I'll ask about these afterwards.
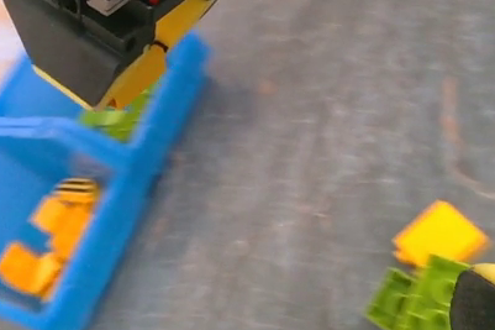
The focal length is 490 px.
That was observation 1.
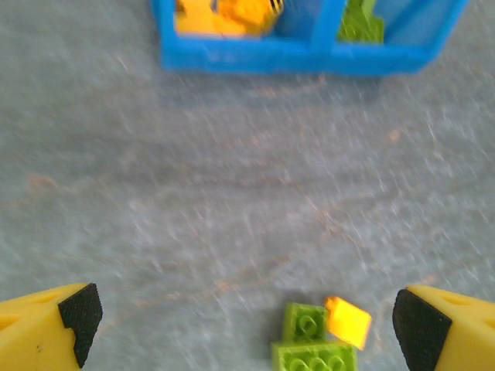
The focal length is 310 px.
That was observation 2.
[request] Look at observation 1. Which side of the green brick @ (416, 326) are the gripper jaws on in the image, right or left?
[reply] Left.
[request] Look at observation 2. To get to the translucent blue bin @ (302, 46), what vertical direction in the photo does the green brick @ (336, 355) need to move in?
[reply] Up.
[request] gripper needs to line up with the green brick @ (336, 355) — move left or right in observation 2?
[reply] Right.
